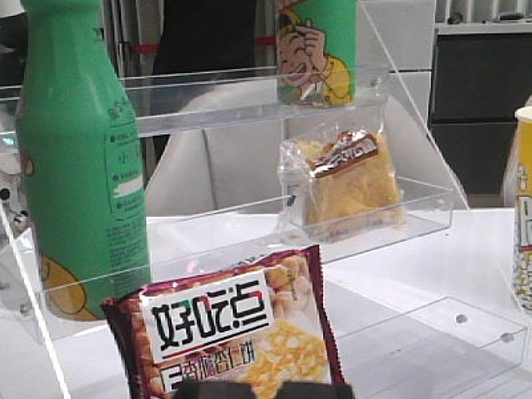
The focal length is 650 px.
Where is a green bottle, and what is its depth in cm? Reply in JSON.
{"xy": [75, 120], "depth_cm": 34.1}
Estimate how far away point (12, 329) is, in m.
0.613
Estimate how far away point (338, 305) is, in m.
0.641
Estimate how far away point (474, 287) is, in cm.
66.7
